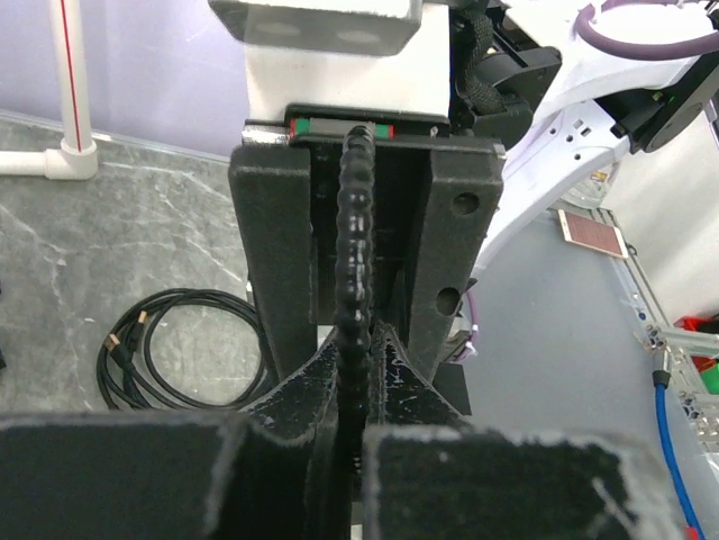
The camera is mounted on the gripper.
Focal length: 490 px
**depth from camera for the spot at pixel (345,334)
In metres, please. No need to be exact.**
0.09 m

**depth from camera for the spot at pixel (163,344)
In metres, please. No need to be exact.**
0.49 m

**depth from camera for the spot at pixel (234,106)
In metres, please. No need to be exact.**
0.67 m

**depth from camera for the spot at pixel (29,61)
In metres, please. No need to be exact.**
0.61 m

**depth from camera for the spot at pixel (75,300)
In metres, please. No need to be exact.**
0.49 m

